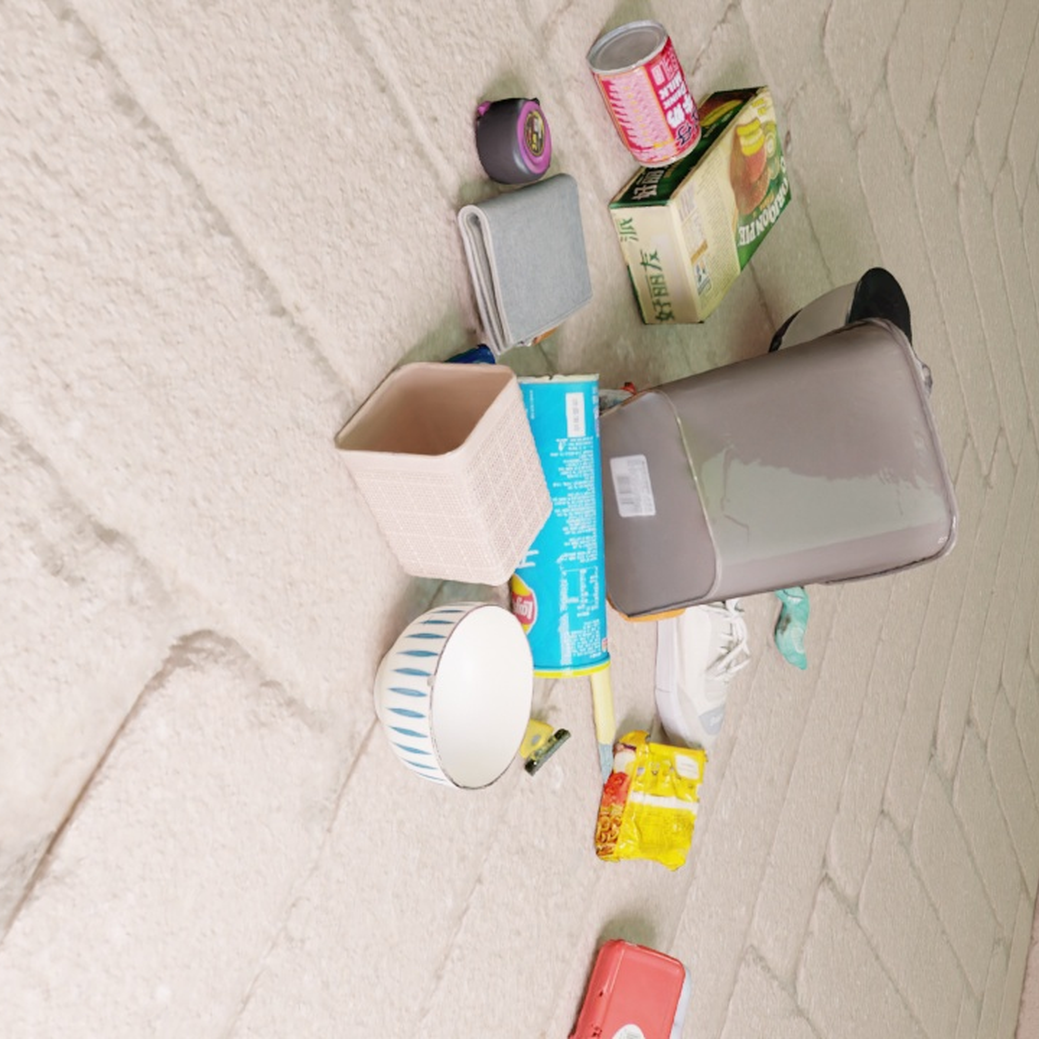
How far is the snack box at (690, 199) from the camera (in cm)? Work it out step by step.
Edges: (765, 88), (643, 322)
Real size ≈ 22.9 cm
Apparent size = √((765 − 643)² + (322 − 88)²) = 264 px
Focal length ≈ 1320 px
Distance = focal length × real size ÷ apparent size = 1320 × 22.9 ÷ 264 = 114.5 cm
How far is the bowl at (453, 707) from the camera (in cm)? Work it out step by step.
Edges: (456, 603), (456, 788)
Real size ≈ 11.6 cm
Apparent size = 788 − 603 = 185 px
Distance = focal length × real size ÷ apparent size = 1320 × 11.6 ÷ 185 = 82.8 cm
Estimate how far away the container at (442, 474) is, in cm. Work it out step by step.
Edges: (442, 363), (442, 579)
Real size ≈ 13.4 cm
Apparent size = 579 − 363 = 216 px
Distance = focal length × real size ÷ apparent size = 1320 × 13.4 ÷ 216 = 81.9 cm
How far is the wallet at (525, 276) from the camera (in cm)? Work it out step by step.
Edges: (503, 192), (533, 343)
Real size ≈ 10.8 cm
Apparent size = √((533 − 503)² + (343 − 192)²) = 154 px
Distance = focal length × real size ÷ apparent size = 1320 × 10.8 ÷ 154 = 92.6 cm
